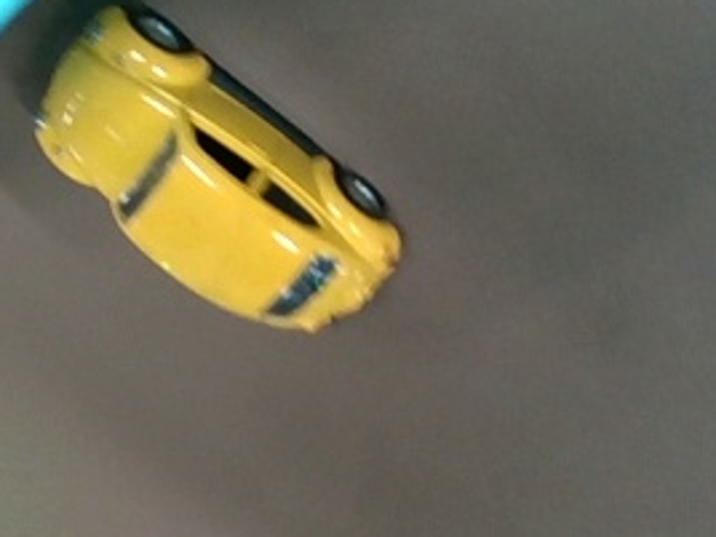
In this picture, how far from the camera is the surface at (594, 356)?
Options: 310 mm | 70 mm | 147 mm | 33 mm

310 mm

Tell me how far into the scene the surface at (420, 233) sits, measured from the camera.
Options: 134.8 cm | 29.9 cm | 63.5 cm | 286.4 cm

29.9 cm

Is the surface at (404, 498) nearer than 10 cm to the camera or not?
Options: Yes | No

No

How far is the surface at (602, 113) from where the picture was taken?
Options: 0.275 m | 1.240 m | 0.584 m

0.275 m

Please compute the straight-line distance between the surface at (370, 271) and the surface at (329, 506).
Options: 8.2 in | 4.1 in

4.1 in

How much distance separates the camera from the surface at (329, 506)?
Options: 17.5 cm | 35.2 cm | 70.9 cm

35.2 cm

